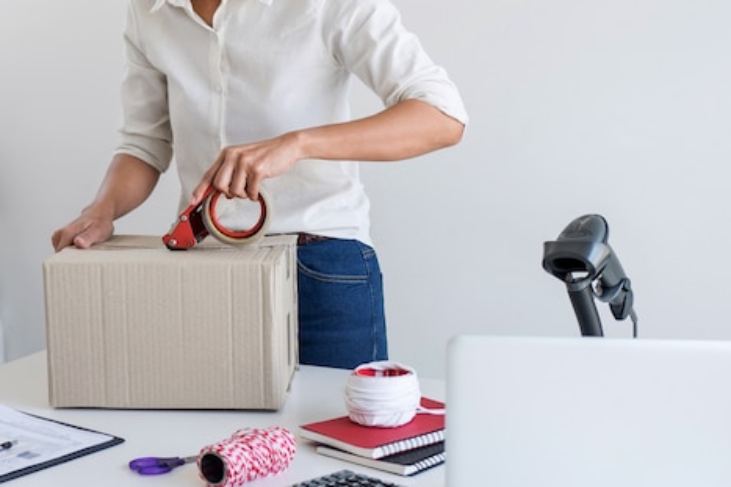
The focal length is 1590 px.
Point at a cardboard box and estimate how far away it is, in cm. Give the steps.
Location: (172, 326)
Edges: (47, 329), (295, 320)
Apparent size = √((295 − 47)² + (329 − 320)²) = 248 px
Actual size ≈ 30.7 cm
Distance = focal length × actual size / apparent size = 1590 × 30.7 / 248 = 196.8 cm
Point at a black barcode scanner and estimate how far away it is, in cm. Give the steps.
Location: (590, 273)
Edges: (568, 224), (634, 335)
Apparent size = √((634 − 568)² + (335 − 224)²) = 129 px
Actual size ≈ 12.4 cm
Distance = focal length × actual size / apparent size = 1590 × 12.4 / 129 = 152.8 cm
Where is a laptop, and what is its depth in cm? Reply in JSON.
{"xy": [636, 458], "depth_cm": 143.6}
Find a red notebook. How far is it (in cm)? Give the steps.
Location: (379, 436)
Edges: (304, 437), (443, 429)
Apparent size = √((443 − 304)² + (437 − 429)²) = 139 px
Actual size ≈ 15.8 cm
Distance = focal length × actual size / apparent size = 1590 × 15.8 / 139 = 180.7 cm
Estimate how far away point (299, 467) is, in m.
1.75
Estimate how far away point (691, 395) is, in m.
1.42
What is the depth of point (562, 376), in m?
1.43
